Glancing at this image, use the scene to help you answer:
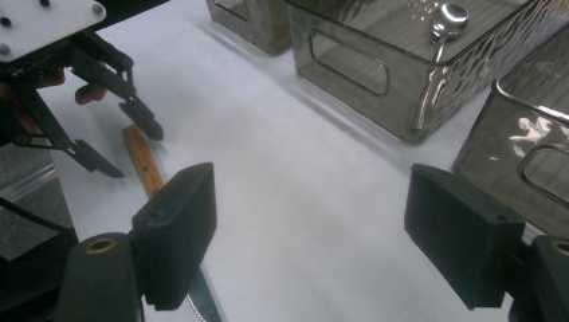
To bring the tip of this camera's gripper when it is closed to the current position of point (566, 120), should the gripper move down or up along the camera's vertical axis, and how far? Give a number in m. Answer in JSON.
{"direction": "up", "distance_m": 0.026}

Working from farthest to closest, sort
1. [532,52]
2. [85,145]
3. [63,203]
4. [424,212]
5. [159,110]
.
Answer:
1. [63,203]
2. [159,110]
3. [85,145]
4. [532,52]
5. [424,212]

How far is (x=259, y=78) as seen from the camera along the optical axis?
312 millimetres

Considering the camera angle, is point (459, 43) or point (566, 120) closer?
point (566, 120)

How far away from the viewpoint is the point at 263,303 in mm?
175

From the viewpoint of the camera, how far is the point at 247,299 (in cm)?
17.7

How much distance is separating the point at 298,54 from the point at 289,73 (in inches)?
1.27

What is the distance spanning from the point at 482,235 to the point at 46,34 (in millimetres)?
241

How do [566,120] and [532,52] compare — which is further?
[532,52]

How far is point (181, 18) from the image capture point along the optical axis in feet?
1.38

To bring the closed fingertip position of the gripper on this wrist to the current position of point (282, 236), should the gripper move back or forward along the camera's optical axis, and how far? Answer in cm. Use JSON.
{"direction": "forward", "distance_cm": 8.7}

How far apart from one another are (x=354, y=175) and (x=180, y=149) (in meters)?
0.15

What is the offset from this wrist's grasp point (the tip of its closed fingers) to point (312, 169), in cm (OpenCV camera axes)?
(1.3, 0.0, 11.8)

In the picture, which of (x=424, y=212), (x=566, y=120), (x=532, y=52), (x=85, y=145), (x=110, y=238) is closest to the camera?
(x=110, y=238)

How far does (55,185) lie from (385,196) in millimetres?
1348

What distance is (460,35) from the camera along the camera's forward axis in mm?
311

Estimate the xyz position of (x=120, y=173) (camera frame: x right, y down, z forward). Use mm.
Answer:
(-133, 10, 236)

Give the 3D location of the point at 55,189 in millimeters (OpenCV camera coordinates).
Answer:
(-889, 112, 1127)

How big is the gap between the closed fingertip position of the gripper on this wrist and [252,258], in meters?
0.10

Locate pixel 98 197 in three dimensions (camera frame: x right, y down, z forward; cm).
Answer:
(-15.3, 3.0, 24.0)

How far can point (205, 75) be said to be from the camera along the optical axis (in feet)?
1.07

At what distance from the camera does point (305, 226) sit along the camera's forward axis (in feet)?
0.66

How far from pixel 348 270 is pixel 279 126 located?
0.14 metres

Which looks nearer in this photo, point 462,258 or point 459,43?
point 462,258

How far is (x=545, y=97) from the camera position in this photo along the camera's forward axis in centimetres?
24.4

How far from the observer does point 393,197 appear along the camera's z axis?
20.7cm

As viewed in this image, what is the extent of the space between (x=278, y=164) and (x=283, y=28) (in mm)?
167
